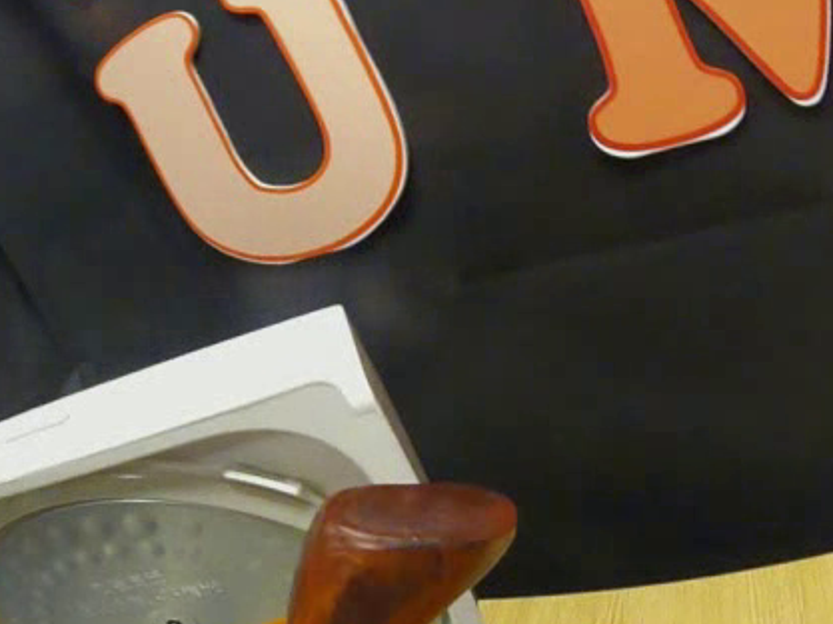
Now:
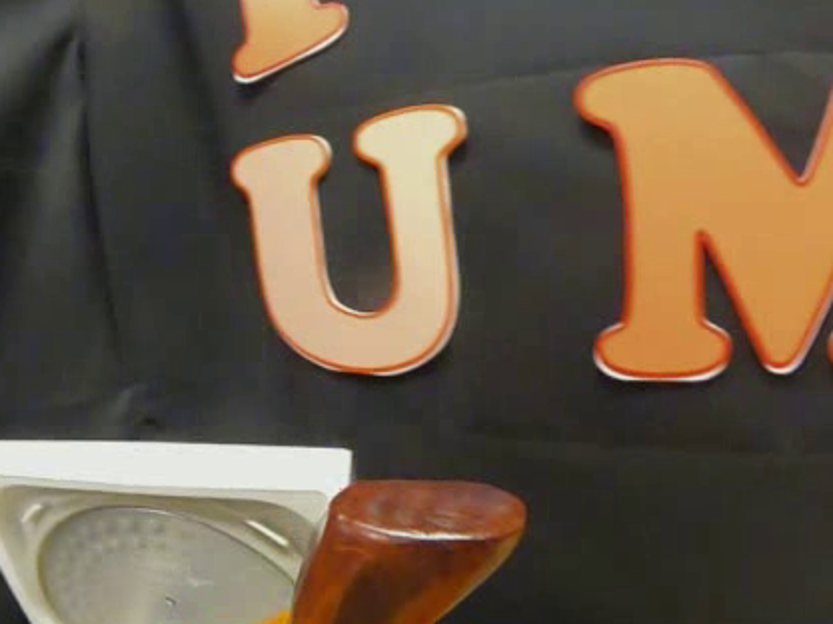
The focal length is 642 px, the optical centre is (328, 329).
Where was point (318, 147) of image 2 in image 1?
[182, 21]
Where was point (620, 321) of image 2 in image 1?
[606, 89]
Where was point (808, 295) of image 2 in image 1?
[804, 13]
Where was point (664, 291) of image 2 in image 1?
[643, 42]
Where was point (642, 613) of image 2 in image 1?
[751, 436]
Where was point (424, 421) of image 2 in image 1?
[415, 284]
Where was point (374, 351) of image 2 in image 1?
[327, 221]
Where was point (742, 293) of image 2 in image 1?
[732, 25]
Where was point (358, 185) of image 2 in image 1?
[241, 43]
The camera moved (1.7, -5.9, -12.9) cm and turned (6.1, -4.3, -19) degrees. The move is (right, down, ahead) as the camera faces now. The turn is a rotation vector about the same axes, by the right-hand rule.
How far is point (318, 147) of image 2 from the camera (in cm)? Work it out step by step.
In image 1: (182, 21)
Lens distortion: too large to triangulate
Depth by eye: about 68.9 cm
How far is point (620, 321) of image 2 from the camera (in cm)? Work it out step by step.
In image 1: (606, 89)
Lens distortion: too large to triangulate
Depth by eye: about 54.9 cm
